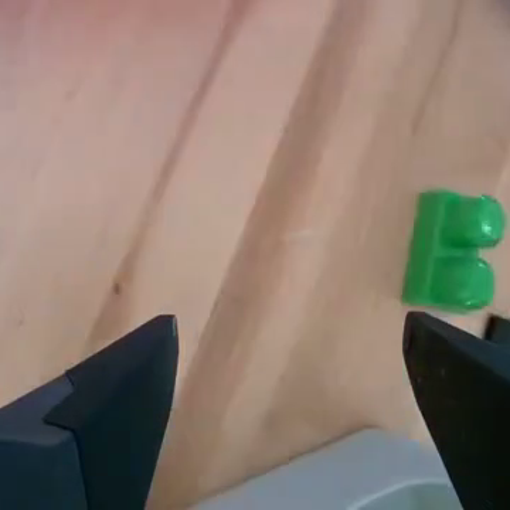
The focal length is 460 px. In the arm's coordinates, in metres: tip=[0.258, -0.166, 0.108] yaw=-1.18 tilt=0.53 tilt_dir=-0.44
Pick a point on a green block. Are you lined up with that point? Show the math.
Green block: at (459, 221)
Where the gripper would land: (173, 300)
Error right in the picture ~ 0.149 m
Error up in the picture ~ 0.039 m
Picture right, in the arm's axes = (cos(yaw), sin(yaw)) = (cos(-1.18), sin(-1.18)) = (0.381, -0.925)
Picture up, in the arm's axes = (-sin(yaw), cos(yaw)) = (0.925, 0.381)
Move = error right * picture right + error up * picture up = 0.149 * (0.381, -0.925) + 0.039 * (0.925, 0.381) = (0.093, -0.123) m
New position = tip + move = (0.258, -0.166) + (0.093, -0.123) = (0.351, -0.289) m
Length of the move = sqrt(0.093**2 + (-0.123)**2) = 0.154 m
Lined up (within 0.02 m)? 0.154 >= 0.02, so no
